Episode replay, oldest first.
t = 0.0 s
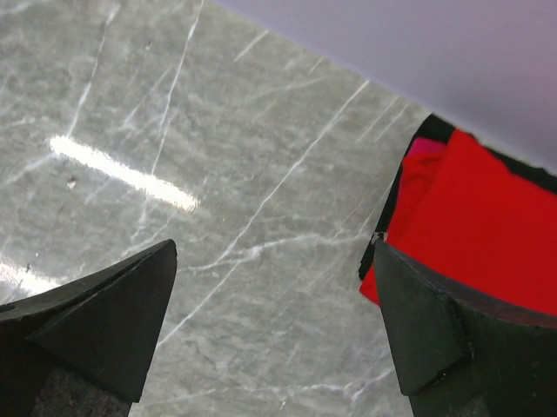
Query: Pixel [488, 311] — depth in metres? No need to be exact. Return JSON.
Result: {"answer_m": 0.07}
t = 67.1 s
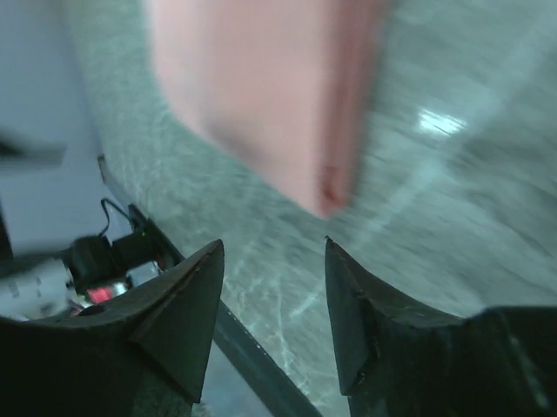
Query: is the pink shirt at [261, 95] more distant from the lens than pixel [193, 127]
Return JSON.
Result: {"answer": false}
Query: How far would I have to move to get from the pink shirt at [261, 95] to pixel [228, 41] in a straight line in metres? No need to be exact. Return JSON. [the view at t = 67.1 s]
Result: {"answer_m": 0.05}
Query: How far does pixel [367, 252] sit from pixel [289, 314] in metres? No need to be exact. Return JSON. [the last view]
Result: {"answer_m": 0.14}
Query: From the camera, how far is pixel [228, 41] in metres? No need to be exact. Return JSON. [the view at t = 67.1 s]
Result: {"answer_m": 0.23}
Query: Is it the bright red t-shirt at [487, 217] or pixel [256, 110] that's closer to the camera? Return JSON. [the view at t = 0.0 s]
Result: {"answer": "bright red t-shirt at [487, 217]"}
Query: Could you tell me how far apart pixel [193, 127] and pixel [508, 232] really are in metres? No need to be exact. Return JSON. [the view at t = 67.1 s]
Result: {"answer_m": 0.26}
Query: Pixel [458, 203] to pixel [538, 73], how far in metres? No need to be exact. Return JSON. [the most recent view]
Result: {"answer_m": 0.06}
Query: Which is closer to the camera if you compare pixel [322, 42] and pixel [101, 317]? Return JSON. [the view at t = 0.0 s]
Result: {"answer": "pixel [101, 317]"}
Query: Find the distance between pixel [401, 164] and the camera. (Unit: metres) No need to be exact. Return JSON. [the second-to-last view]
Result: {"answer_m": 0.45}
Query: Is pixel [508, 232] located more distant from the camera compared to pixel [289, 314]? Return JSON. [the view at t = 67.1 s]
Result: {"answer": false}
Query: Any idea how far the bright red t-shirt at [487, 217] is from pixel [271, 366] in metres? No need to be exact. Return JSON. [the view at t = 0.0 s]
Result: {"answer_m": 0.30}
